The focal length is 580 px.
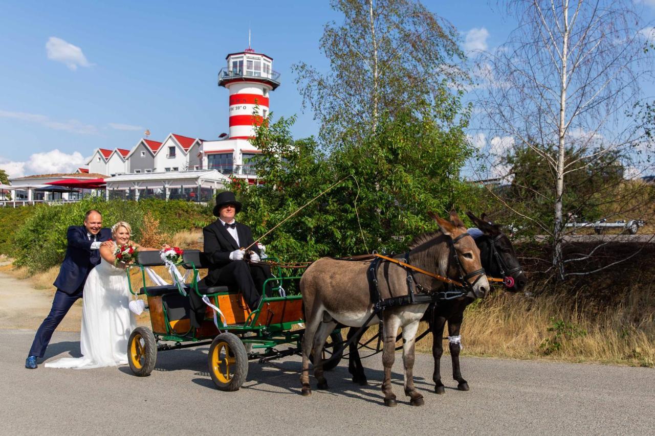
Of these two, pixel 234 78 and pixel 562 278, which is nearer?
pixel 562 278

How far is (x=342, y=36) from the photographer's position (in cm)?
2072

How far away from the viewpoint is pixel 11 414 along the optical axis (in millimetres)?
5805

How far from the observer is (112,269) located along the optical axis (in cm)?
849

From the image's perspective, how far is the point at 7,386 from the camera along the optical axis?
7004mm

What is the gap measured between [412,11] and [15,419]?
745 inches

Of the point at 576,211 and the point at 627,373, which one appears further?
the point at 576,211

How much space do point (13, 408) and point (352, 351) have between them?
3.72m

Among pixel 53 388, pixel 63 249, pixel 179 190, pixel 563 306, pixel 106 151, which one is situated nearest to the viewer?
pixel 53 388

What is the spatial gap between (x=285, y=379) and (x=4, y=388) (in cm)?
335

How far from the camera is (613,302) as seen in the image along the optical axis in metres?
11.2

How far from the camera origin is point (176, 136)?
67.1 m

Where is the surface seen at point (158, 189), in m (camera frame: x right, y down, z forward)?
(-14.03, -2.34, 48.31)

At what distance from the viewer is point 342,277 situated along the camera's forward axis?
256 inches

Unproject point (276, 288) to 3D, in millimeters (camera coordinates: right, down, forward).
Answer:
(-653, 906, 7453)

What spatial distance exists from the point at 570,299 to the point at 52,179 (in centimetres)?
6305

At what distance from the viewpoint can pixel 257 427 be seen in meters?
5.38

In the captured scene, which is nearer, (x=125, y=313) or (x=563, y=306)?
(x=125, y=313)

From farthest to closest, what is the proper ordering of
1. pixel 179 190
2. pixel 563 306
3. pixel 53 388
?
pixel 179 190, pixel 563 306, pixel 53 388

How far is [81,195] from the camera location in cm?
5562

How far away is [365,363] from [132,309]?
11.1 feet

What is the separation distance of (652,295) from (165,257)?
29.3 feet

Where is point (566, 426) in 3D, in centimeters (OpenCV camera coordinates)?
(214, 186, 520)
